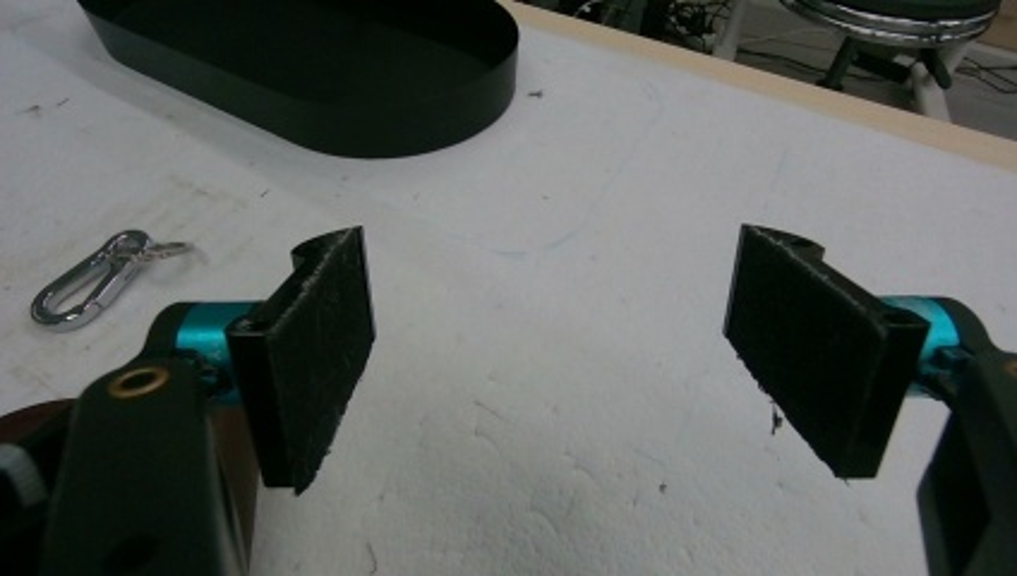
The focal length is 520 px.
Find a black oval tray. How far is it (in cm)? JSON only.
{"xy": [372, 78], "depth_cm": 31.1}
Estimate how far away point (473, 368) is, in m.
0.18
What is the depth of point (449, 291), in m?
0.21
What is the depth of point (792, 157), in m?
0.27
